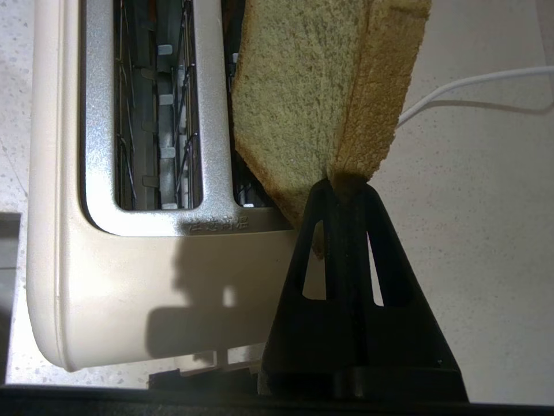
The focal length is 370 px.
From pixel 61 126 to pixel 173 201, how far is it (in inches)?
3.28

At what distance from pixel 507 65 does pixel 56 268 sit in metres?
0.565

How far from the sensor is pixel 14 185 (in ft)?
0.906

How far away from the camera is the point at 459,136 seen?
1.402 feet

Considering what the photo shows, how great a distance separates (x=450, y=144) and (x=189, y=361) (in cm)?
38.4

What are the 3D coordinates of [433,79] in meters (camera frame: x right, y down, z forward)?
(0.185, -0.153, 0.431)

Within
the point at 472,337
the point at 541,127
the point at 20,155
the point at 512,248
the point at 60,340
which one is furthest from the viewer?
the point at 541,127

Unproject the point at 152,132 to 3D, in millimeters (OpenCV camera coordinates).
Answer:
(-70, -43, 218)

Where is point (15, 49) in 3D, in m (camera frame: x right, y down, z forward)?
(-0.196, -0.118, 0.295)

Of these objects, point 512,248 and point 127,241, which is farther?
point 512,248

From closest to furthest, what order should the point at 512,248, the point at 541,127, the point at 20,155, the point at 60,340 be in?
the point at 60,340
the point at 20,155
the point at 512,248
the point at 541,127

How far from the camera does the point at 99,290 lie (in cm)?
12.6

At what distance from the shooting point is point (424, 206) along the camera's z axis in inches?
15.37

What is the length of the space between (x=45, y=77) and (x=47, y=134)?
2.2 centimetres

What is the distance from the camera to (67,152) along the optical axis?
13.2 cm

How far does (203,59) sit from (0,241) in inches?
44.82

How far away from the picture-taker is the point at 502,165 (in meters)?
0.442

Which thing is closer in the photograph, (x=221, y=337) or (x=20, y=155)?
(x=221, y=337)

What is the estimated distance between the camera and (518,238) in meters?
0.426

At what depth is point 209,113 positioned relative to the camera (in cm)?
15.7

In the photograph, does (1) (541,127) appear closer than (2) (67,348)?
No

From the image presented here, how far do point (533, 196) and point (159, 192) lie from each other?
0.457 m

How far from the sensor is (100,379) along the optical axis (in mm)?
249
